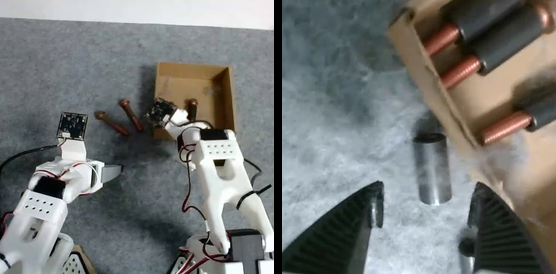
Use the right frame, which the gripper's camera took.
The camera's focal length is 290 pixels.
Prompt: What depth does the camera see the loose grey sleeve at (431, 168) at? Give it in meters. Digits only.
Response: 0.152

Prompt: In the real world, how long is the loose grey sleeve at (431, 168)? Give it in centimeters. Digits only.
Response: 3.8

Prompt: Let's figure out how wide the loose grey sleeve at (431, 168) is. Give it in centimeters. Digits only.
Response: 1.8

